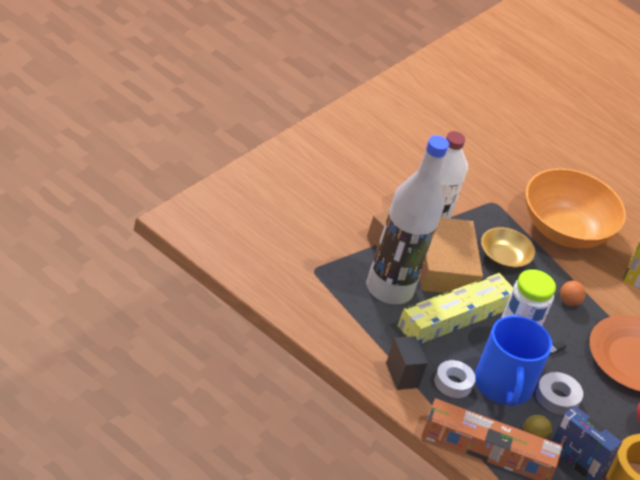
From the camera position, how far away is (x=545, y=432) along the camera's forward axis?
9.683ft

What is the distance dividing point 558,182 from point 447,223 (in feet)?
0.840

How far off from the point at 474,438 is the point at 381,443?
128.3cm

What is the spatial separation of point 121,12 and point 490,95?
5.580ft

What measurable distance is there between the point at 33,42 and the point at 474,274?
203.4cm

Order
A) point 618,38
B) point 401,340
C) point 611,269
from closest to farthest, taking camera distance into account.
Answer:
point 401,340
point 611,269
point 618,38

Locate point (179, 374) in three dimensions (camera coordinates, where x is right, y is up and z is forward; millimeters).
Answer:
(-291, -278, 4201)

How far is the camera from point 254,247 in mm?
3154

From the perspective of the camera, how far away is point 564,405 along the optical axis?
302.2 centimetres

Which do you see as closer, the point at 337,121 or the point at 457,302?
the point at 457,302

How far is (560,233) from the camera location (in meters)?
3.249

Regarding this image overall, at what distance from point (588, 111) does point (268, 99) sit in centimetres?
145.6

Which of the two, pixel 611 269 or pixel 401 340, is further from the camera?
pixel 611 269

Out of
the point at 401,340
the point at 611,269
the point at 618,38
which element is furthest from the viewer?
the point at 618,38

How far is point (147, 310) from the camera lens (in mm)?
4314

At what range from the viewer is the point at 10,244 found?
4369 millimetres

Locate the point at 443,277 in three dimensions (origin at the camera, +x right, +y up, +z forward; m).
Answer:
(0.191, -0.058, 3.146)

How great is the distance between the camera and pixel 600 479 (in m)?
2.947

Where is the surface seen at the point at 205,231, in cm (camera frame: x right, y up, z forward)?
(-17.8, 1.3, 315.7)

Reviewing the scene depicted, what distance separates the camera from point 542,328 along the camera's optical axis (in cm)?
301.6

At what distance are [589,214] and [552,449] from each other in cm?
57.5

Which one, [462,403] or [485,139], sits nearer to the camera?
[462,403]

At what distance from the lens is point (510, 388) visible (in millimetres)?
2999
